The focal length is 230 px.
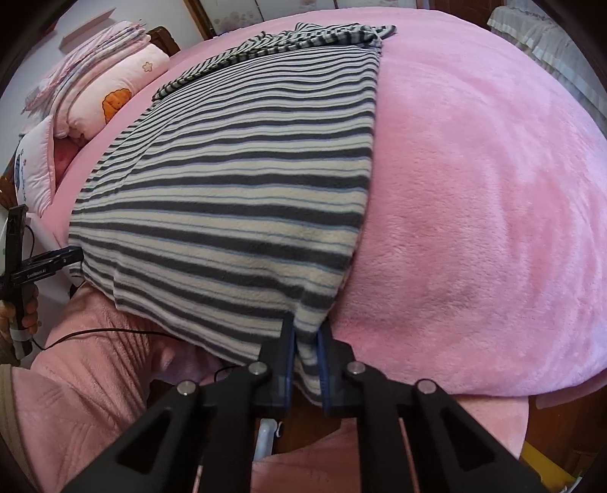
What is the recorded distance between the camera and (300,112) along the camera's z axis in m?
0.13

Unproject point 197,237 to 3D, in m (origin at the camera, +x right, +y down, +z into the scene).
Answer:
(-0.058, -0.014, 0.117)

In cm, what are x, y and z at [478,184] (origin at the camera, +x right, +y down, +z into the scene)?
(8.1, -3.6, 8.1)

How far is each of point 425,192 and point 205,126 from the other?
0.17m

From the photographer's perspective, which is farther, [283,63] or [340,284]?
[283,63]

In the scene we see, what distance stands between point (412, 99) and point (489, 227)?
3.91 inches

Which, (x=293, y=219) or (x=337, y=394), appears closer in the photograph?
(x=337, y=394)

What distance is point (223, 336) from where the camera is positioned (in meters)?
0.12

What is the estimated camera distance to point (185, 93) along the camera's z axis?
24.1cm

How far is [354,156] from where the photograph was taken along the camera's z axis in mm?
100

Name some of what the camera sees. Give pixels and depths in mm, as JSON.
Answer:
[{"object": "bed", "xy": [474, 189], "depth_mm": 81}]

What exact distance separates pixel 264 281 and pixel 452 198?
0.09m

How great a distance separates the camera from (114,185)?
16.9cm

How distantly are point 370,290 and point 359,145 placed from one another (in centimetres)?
7.0

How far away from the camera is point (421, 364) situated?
80 mm

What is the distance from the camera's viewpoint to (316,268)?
0.315ft

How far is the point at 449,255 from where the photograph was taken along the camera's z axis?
0.08m

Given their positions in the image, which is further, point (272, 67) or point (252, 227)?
point (272, 67)
